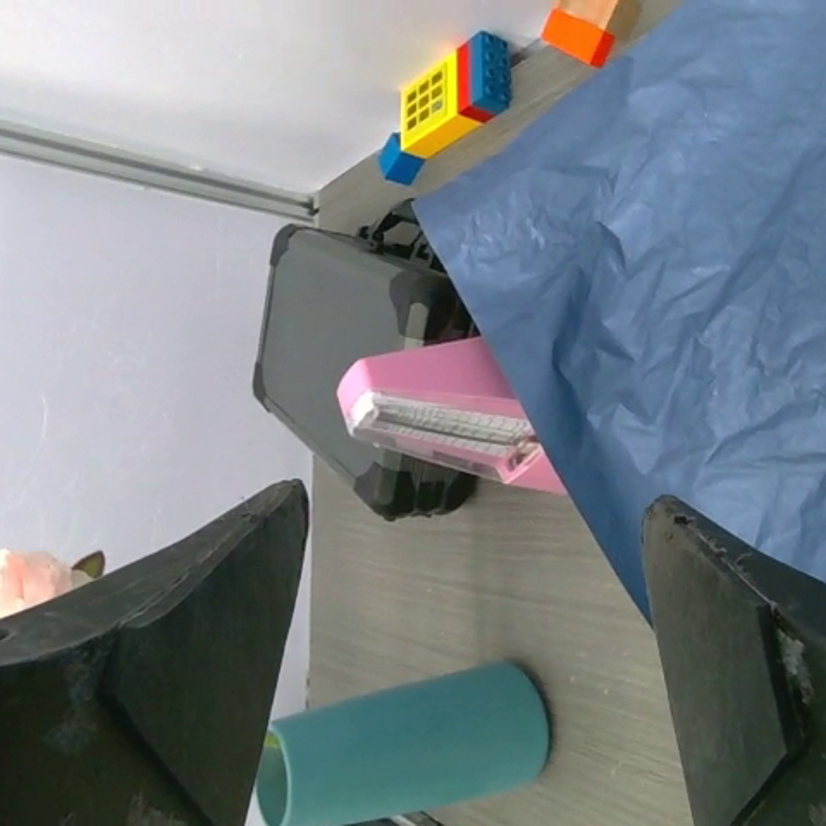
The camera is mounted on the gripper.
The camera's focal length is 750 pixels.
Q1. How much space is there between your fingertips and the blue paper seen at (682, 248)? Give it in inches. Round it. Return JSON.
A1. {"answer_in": 15}

